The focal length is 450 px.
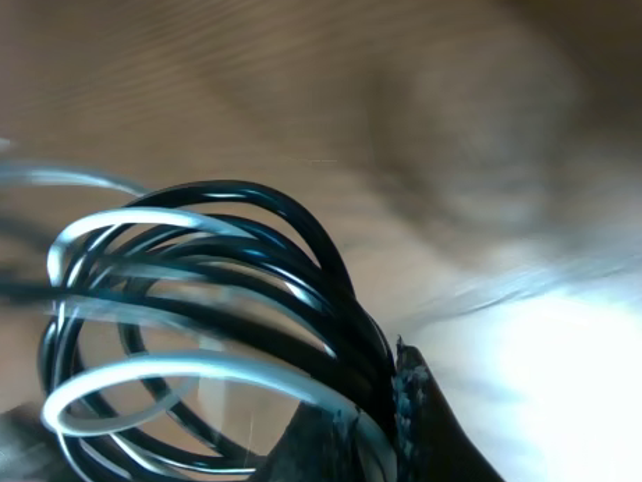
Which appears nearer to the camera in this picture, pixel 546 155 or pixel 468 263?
pixel 546 155

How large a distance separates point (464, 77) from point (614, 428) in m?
0.123

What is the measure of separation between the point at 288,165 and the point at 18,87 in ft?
0.828

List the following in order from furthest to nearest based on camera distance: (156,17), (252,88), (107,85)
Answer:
(107,85) > (156,17) > (252,88)

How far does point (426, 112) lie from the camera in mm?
151

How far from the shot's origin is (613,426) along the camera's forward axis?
5.44 inches

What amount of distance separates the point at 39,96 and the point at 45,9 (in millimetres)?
59

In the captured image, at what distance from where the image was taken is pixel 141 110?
0.252m

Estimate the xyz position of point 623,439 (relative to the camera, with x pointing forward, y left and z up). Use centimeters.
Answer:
(13.7, -9.8, -6.4)

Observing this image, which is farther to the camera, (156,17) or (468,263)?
(156,17)

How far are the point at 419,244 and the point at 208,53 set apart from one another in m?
0.131

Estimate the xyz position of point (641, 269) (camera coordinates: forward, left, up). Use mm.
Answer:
(122, -93, -8)

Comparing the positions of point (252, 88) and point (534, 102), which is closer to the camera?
point (534, 102)

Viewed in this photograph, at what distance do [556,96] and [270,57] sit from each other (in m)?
0.113

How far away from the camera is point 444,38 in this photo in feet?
0.463

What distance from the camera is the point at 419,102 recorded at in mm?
152

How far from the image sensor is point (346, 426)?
0.236ft

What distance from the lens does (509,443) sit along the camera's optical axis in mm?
164

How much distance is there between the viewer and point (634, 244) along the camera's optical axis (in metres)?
0.122

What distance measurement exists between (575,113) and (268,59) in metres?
0.122

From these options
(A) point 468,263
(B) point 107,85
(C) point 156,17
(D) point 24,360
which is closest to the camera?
(A) point 468,263

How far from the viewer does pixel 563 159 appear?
128 mm

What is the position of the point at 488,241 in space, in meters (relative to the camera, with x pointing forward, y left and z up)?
(0.149, -0.057, 0.000)
